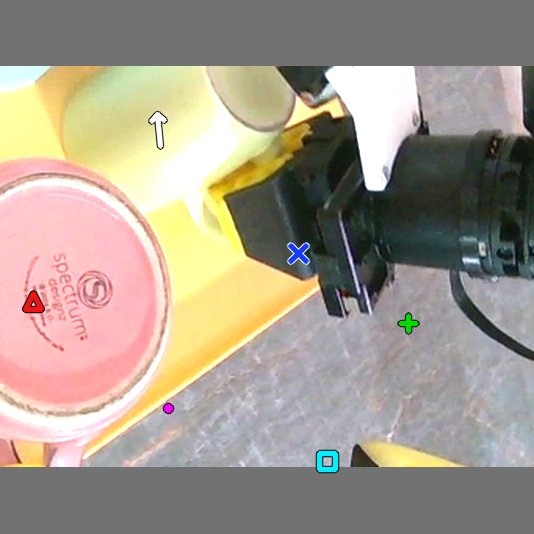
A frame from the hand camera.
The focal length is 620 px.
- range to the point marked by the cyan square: 0.427 metres
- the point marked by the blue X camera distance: 0.290 metres
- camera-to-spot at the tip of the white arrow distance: 0.268 metres
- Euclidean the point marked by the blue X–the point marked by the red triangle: 0.144 metres
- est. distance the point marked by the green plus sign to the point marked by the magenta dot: 0.249 metres
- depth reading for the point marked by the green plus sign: 0.521 metres
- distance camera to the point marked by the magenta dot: 0.340 metres
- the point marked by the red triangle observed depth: 0.173 metres
